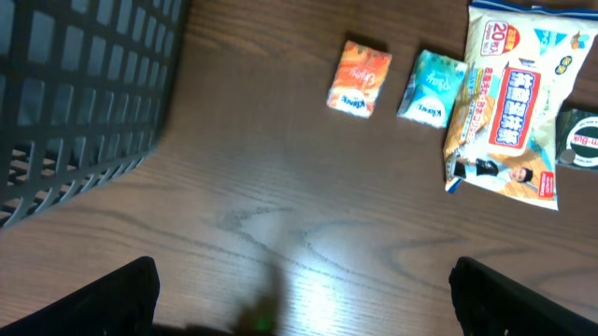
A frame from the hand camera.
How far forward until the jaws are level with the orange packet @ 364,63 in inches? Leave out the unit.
10.8
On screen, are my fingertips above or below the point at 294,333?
above
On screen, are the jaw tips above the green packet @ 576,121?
no
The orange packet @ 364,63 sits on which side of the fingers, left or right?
right
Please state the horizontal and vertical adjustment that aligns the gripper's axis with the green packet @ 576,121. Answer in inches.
12.0 right and 1.1 down
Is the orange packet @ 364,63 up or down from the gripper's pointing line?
up
